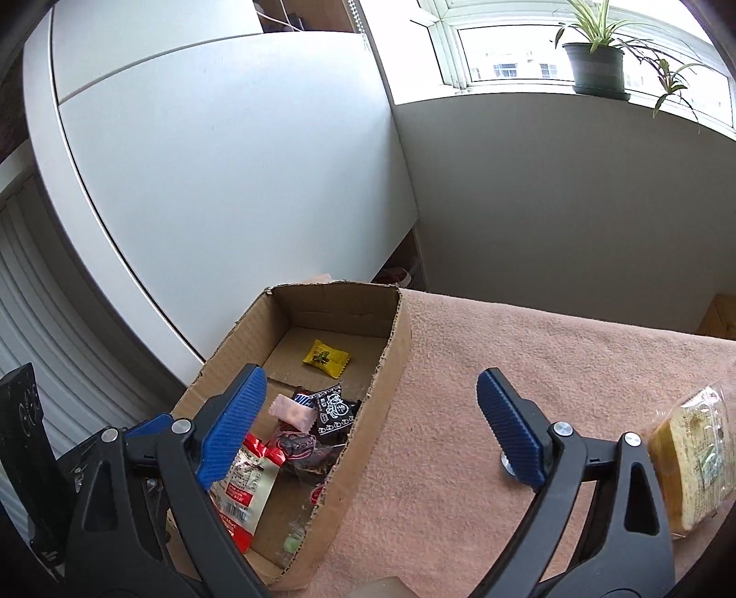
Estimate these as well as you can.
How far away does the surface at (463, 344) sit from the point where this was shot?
25.0 centimeters.
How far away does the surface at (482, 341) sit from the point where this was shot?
24.4 centimeters.
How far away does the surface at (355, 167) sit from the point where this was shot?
50.5 centimeters.
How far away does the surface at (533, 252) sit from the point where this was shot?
62.8 centimeters.
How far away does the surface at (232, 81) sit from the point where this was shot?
26.4 centimeters.
